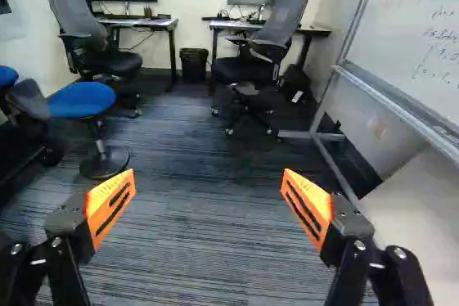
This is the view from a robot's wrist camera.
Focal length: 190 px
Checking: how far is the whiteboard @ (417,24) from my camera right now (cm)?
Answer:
76.8 cm
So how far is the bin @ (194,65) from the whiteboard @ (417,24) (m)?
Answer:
2.073 m
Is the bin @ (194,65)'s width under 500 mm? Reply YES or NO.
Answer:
YES
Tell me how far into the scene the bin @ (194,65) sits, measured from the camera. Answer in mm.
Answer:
2528 mm
